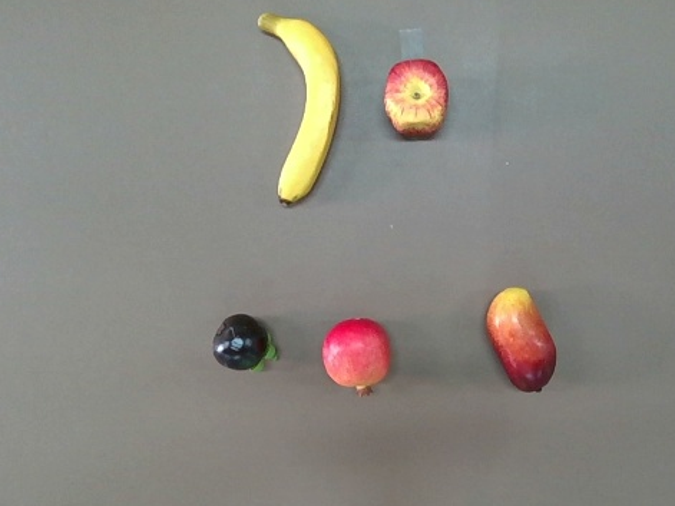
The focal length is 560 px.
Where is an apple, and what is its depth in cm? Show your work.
Position in the image: (417, 83)
Edge pixels: (384, 98), (447, 98)
Size in the image = 447 − 384 = 63 px
Real size ≈ 6.3 cm
Depth = focal length × real size / size in the image = 560 × 6.3 / 63 = 56.0 cm
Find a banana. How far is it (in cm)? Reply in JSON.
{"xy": [305, 42], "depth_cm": 55.6}
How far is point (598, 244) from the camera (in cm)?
63.7
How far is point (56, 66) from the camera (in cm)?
58.7
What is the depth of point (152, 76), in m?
0.590
